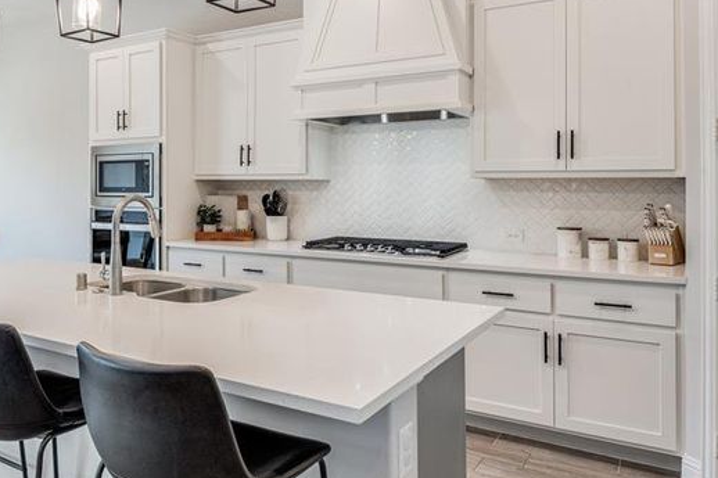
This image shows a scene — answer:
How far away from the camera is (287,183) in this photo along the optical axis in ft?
15.5

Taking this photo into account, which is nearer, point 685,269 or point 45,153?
point 685,269

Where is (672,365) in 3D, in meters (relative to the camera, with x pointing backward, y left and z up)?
(-3.13, -1.35, -0.55)

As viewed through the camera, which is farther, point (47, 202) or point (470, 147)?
point (47, 202)

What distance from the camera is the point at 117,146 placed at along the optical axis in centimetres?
469

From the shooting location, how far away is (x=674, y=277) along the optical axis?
309 cm

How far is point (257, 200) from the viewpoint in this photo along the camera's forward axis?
4827mm

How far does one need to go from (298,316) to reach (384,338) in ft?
1.24

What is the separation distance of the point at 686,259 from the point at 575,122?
33.6 inches

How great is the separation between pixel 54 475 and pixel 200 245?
2374 millimetres

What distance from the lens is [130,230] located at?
4.54m

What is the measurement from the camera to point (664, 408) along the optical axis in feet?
10.4

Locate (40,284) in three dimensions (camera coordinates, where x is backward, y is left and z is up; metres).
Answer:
(-2.54, 1.32, -0.19)

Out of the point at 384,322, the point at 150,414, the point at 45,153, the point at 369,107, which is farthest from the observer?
the point at 45,153

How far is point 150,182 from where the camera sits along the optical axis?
4.46 meters

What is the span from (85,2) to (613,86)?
8.23 feet

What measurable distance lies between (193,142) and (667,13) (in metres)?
3.01

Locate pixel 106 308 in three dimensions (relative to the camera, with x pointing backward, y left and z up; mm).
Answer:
(-2115, 858, -236)

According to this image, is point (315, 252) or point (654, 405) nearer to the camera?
point (654, 405)

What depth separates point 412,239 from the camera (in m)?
4.27

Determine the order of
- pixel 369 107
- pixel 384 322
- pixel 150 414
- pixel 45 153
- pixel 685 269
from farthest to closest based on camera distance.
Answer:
pixel 45 153 > pixel 369 107 > pixel 685 269 > pixel 384 322 > pixel 150 414

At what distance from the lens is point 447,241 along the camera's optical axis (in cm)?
415

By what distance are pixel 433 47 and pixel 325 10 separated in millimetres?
751
